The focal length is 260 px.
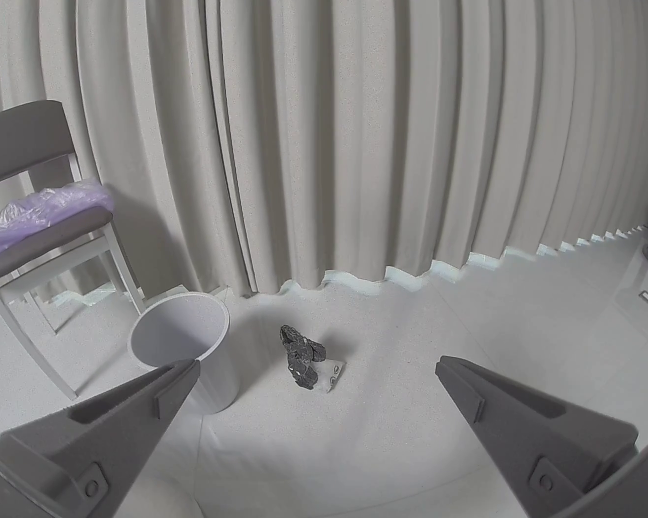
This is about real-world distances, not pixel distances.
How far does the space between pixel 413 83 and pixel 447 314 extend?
74.7cm

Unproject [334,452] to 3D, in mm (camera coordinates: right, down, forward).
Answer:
(26, 422, 486)

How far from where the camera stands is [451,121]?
0.69 meters

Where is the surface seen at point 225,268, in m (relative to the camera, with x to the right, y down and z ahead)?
(-0.361, 0.039, 0.897)

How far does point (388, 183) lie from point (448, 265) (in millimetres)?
529

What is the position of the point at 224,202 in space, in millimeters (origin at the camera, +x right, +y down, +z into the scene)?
(-292, -165, 705)

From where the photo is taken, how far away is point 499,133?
774 mm

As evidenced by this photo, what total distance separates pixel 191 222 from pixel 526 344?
3.776ft

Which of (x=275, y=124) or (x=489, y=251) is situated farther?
(x=489, y=251)

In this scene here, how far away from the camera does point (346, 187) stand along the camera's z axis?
78.8 centimetres

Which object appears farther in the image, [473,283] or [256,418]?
[473,283]

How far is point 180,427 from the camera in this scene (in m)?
0.51

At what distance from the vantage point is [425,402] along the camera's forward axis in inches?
22.55

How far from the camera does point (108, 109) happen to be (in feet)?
1.73

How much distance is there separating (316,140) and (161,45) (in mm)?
519

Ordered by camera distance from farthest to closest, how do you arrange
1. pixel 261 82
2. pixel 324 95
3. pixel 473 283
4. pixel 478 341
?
pixel 473 283
pixel 478 341
pixel 324 95
pixel 261 82

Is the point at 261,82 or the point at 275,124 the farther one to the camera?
the point at 275,124

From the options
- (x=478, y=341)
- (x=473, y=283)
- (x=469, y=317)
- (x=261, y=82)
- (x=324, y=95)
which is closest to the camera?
(x=261, y=82)

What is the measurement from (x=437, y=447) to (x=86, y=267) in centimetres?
134.8

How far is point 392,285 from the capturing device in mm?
970

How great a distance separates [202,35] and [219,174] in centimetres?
37.7

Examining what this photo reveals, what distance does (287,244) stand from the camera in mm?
877

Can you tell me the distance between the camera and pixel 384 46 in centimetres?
54.0
